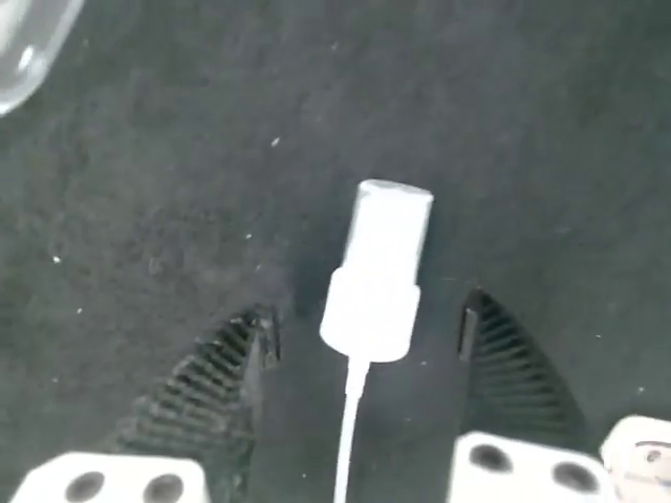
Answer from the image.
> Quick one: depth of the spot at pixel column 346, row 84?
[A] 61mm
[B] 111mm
[B]
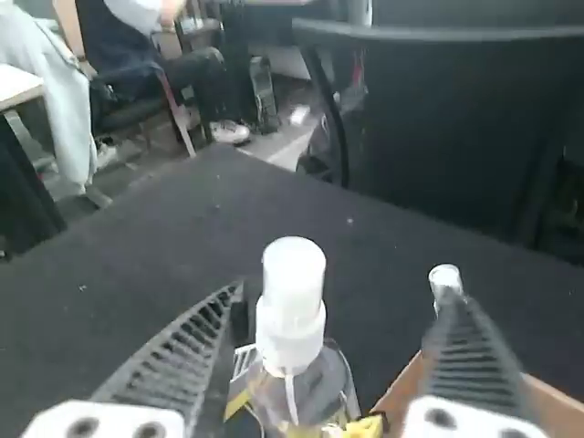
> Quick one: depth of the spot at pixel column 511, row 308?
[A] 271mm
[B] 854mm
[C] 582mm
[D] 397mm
[D]
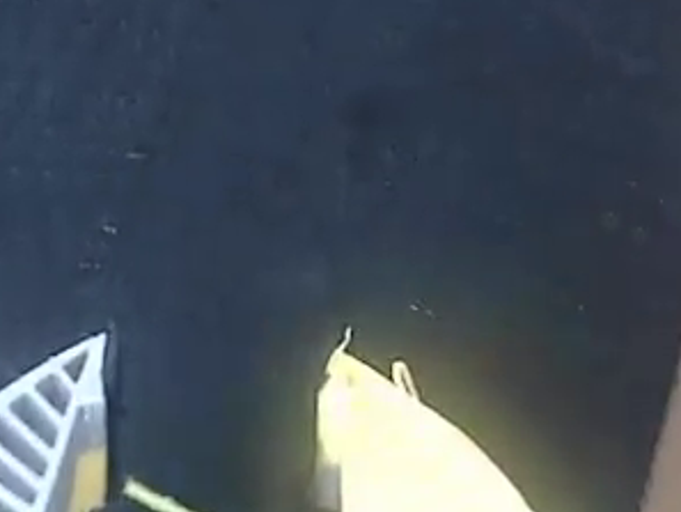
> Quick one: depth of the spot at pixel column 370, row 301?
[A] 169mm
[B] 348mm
[A]
